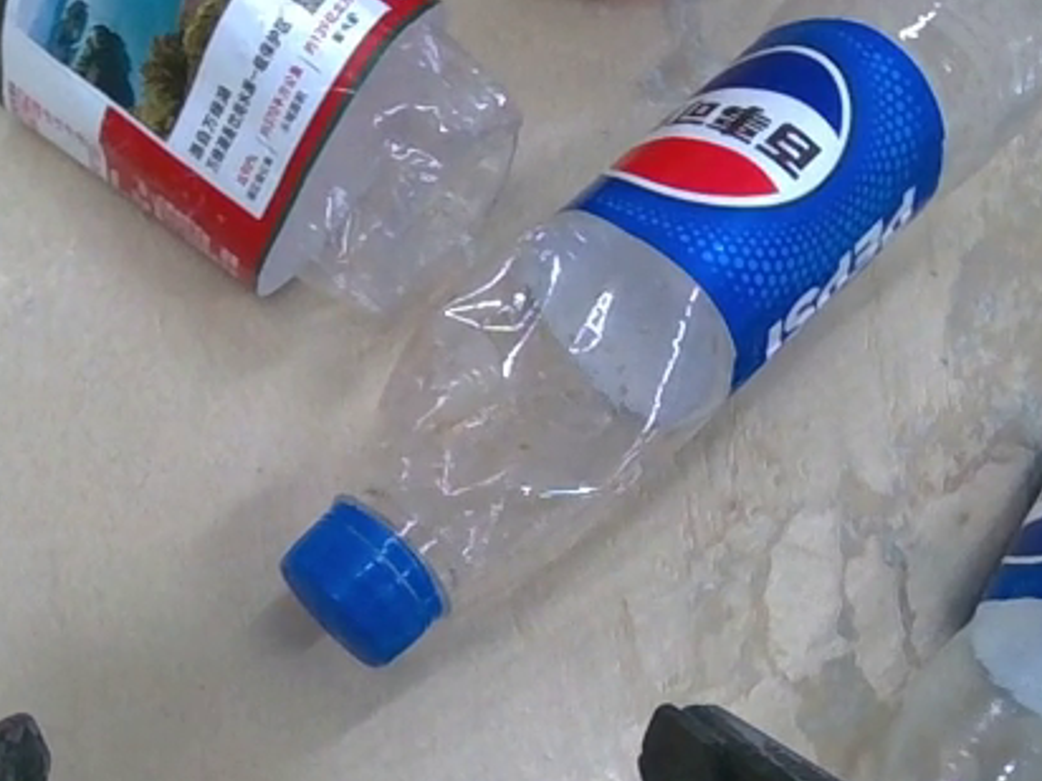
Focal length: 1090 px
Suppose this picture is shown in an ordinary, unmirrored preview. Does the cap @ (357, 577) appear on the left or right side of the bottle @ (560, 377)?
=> left
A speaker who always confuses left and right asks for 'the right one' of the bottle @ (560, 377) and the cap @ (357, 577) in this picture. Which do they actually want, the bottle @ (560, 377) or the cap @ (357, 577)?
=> the cap
